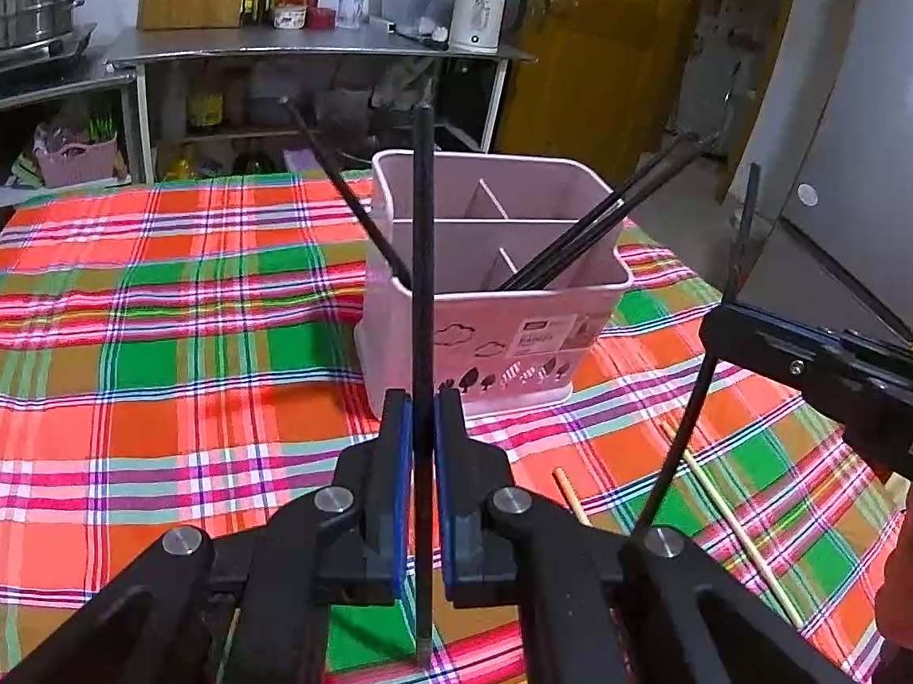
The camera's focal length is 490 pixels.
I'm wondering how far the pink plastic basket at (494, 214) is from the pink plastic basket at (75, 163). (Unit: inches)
It's about 44.7 inches.
